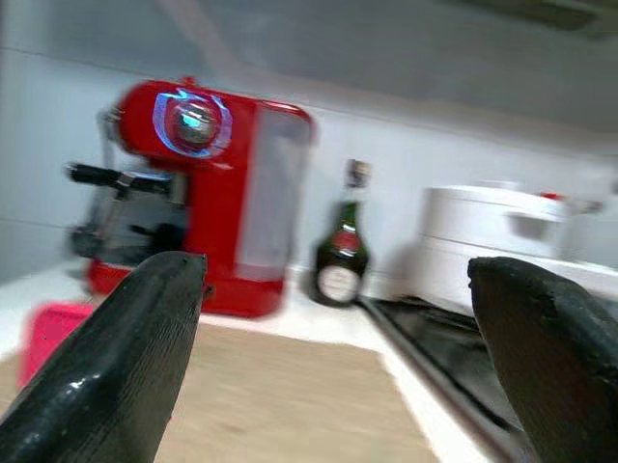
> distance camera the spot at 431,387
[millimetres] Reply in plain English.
Maybe 388 millimetres.
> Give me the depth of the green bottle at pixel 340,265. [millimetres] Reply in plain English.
I'd say 627 millimetres.
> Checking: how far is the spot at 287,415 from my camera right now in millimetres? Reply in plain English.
290 millimetres or so.
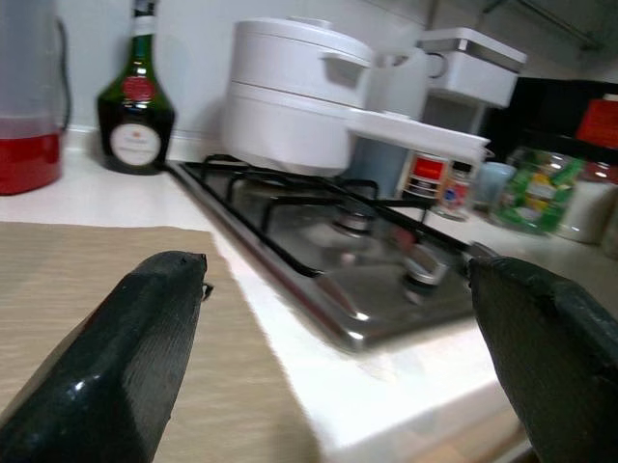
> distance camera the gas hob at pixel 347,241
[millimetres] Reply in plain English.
Maybe 393 millimetres.
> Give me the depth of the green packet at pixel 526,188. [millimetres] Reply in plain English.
I'd say 653 millimetres.
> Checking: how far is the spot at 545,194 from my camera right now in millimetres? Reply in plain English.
637 millimetres or so.
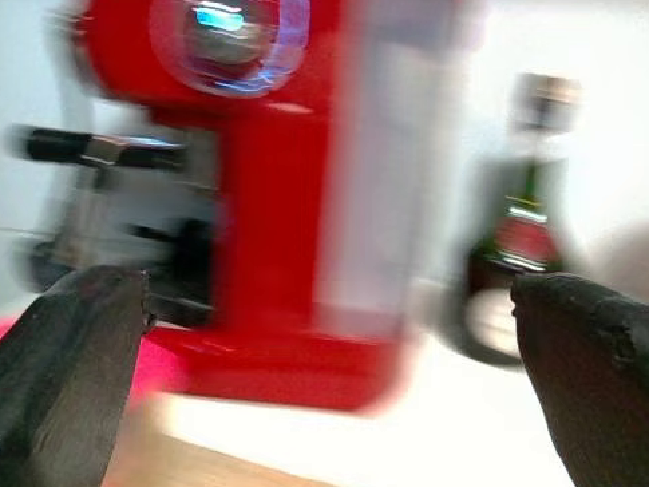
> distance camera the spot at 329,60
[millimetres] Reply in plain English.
Maybe 311 millimetres.
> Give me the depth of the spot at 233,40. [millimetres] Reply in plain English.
I'd say 301 millimetres.
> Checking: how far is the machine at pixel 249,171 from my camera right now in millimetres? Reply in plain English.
326 millimetres or so.
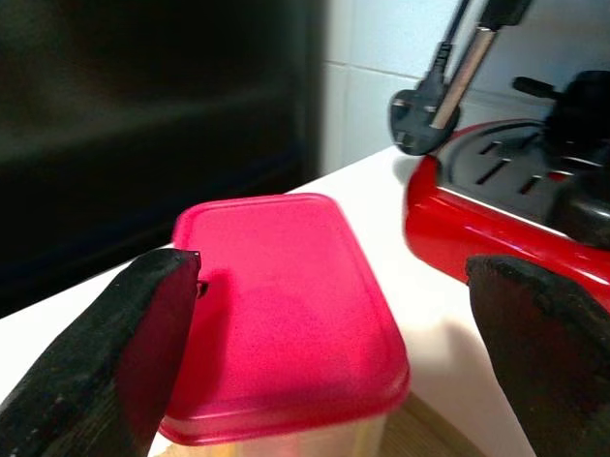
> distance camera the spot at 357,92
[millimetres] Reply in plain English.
Maybe 507 millimetres.
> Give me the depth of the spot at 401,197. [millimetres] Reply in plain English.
I'd say 309 millimetres.
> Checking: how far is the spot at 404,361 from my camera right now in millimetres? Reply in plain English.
102 millimetres or so.
